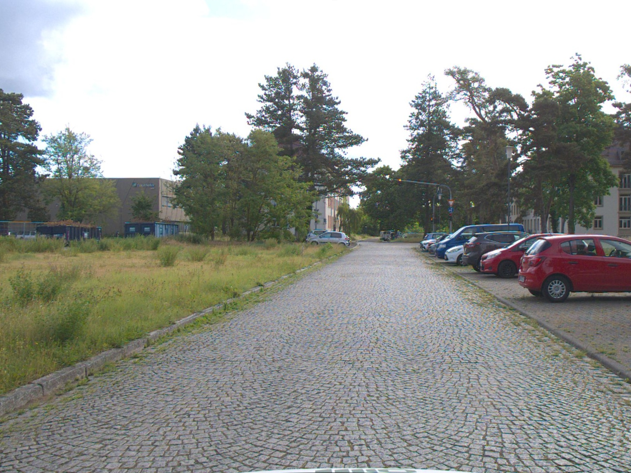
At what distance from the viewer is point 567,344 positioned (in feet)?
29.0

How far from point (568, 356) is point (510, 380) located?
81.3 inches

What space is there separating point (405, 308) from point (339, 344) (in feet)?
13.2

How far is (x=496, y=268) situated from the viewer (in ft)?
72.0

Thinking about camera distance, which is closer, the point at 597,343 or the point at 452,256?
the point at 597,343

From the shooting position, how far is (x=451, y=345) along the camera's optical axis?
829 cm

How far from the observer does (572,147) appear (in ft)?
179

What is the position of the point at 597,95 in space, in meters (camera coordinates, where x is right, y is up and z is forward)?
(29.17, 13.85, 65.00)

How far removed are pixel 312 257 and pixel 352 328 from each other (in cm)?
2453

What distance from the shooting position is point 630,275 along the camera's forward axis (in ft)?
46.3

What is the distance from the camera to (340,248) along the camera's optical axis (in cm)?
4718

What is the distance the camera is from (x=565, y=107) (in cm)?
6633

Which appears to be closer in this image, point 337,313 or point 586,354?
point 586,354

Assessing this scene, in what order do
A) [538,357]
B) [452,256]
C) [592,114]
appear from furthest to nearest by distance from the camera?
1. [592,114]
2. [452,256]
3. [538,357]

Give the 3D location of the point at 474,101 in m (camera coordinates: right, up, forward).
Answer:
(19.48, 15.81, 77.55)

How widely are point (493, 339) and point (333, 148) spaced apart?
7189 cm

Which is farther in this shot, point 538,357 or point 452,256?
point 452,256

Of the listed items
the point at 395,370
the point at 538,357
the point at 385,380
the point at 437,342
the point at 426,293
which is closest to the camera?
the point at 385,380

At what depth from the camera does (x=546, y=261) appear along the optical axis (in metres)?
14.4

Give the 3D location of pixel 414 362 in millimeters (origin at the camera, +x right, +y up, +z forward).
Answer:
(1134, -1381, 7289)

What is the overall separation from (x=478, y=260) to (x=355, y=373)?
1881cm

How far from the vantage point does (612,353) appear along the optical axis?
26.5 ft

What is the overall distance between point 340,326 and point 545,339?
3084 mm
